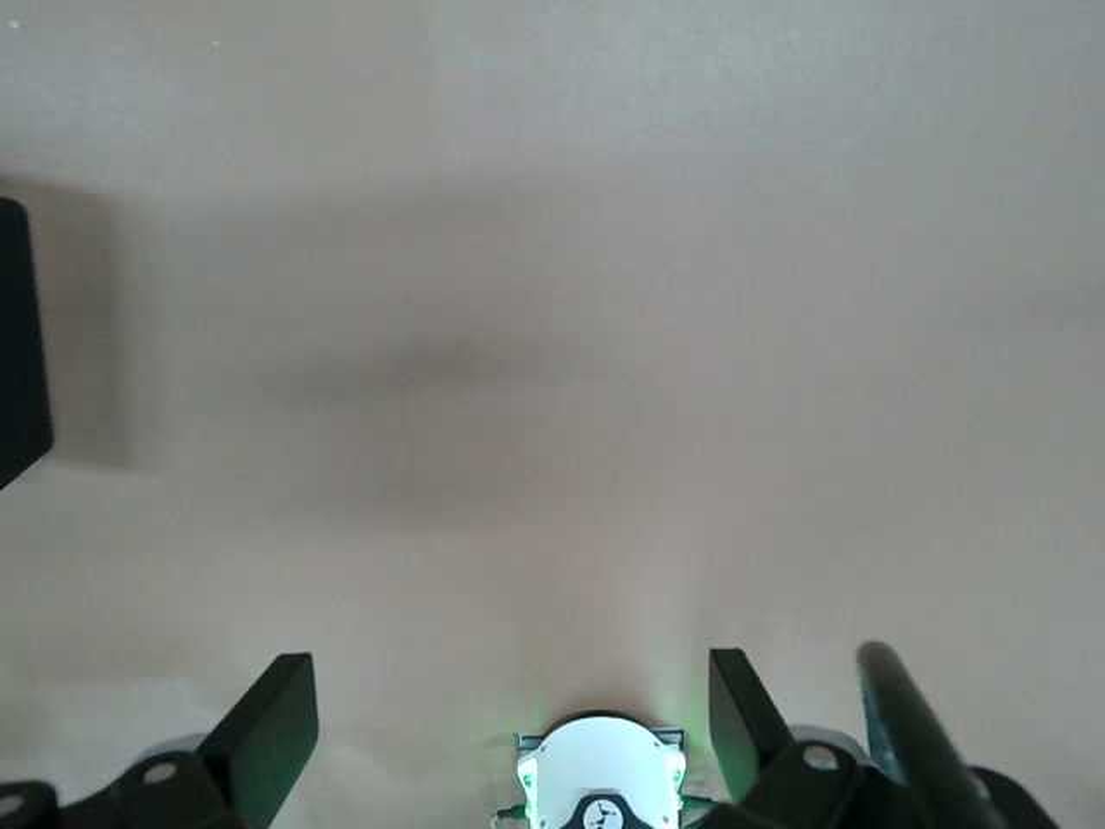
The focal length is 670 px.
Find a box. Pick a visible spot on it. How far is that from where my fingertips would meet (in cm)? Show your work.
Where the fingertips would meet: at (512, 660), depth ~ 16.4 cm
Box: at (19, 346), depth ~ 52.8 cm
Forward = object depth - fingertip depth = 52.8 - 16.4 = 36.4 cm
Right of the fingertips ~ -41.8 cm
Down from the fingertips ~ -11.6 cm
Straight-line distance = sqrt(forward**2 + right**2 + down**2) = sqrt(36.4**2 + (-41.8)**2 + (-11.6)**2) = 56.6 cm
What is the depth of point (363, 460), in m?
0.606
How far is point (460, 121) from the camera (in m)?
0.489
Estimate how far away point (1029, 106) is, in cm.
47.7
